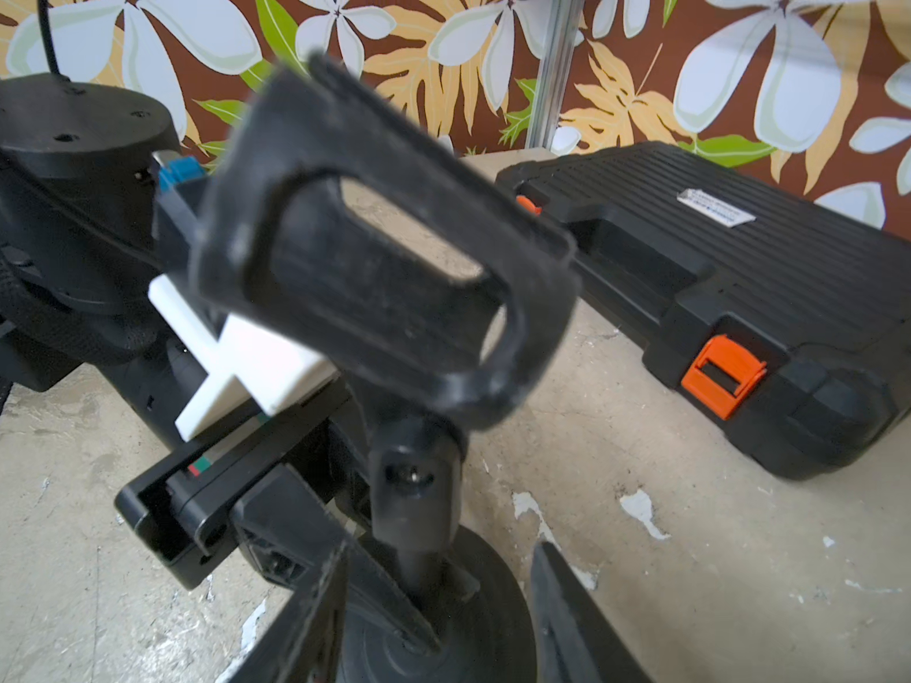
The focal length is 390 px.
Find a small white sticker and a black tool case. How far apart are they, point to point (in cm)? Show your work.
Small white sticker: pixel (709, 205), depth ≈ 38.1 cm
Black tool case: pixel (797, 319), depth ≈ 25.9 cm
Offset across the image ≈ 11.5 cm
Depth offset = 38.1 − 25.9 = 12.2 cm
Distance = √(offset across the image² + depth offset²) = √(11.5² + 12.2²) = 16.8 cm
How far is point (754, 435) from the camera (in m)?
0.26
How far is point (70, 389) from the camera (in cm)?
29.3
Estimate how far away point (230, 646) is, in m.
0.19
